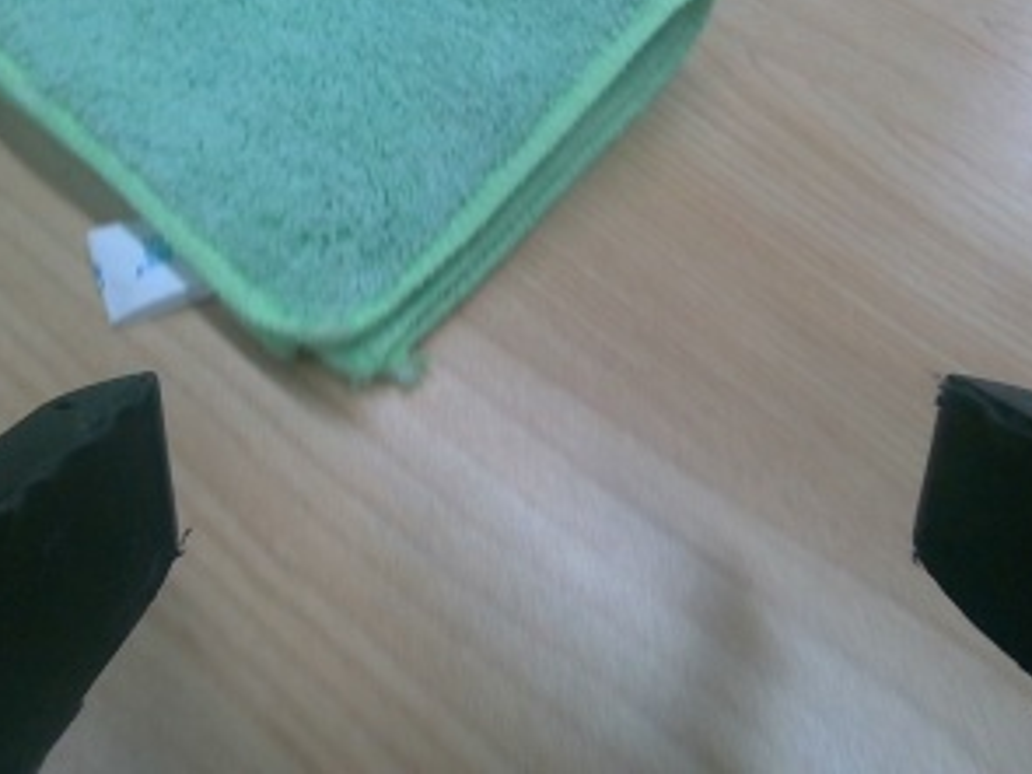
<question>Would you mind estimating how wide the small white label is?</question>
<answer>16mm</answer>
